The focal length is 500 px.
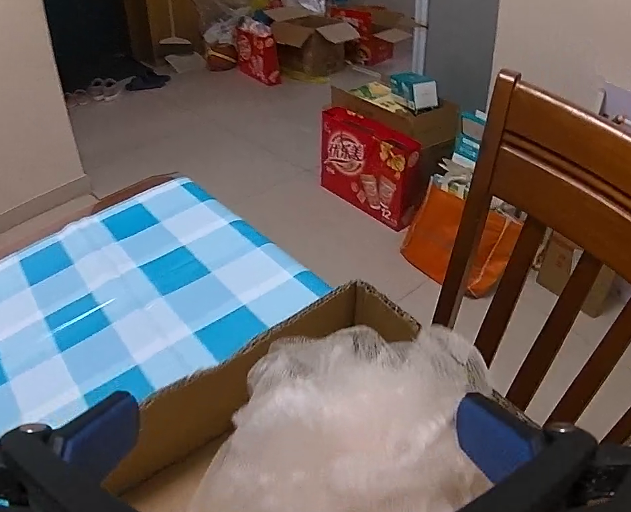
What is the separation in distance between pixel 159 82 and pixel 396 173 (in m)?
2.172

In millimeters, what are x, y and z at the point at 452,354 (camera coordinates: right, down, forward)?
(63, 44, 219)

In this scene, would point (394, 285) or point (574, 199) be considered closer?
point (574, 199)

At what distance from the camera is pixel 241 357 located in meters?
0.304

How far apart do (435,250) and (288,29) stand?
6.523 ft

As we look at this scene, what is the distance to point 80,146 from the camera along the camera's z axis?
242.4cm

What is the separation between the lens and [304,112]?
2.652 meters

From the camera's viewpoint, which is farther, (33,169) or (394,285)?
(33,169)

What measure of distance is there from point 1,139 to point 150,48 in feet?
6.781

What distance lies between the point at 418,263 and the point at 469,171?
0.346 metres

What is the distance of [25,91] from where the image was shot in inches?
65.75

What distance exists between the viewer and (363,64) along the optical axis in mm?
3287

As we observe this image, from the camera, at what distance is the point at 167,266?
0.487 metres

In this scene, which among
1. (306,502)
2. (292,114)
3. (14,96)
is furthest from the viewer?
(292,114)

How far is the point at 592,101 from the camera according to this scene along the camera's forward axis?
4.489ft

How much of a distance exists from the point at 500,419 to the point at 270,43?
3070mm

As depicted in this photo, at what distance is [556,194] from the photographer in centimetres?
55.1

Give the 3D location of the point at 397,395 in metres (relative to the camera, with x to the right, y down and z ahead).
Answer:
(0.037, 0.062, 0.215)

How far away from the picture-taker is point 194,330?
42.3 centimetres

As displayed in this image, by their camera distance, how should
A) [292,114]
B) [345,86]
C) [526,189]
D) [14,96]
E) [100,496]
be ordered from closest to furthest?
[100,496]
[526,189]
[14,96]
[292,114]
[345,86]

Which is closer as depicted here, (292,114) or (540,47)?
(540,47)

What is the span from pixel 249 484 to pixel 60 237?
440mm

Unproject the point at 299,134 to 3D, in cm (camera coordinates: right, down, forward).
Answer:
(-7.7, -60.2, 242.4)
